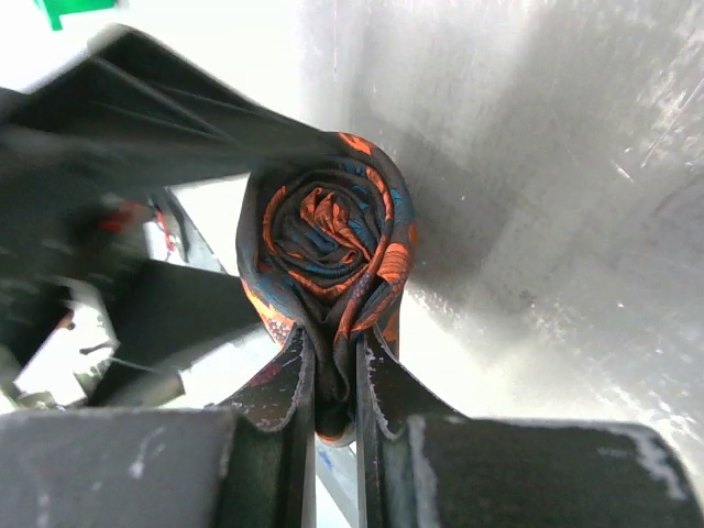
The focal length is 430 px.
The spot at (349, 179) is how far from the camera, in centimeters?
14.7 cm.
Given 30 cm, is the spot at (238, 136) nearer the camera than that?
Yes.
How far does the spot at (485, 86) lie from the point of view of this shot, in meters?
0.125 m.
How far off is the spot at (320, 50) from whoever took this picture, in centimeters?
18.0 cm.
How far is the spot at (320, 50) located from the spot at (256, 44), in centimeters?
5.9 cm.
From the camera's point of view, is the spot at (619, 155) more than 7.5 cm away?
Yes.
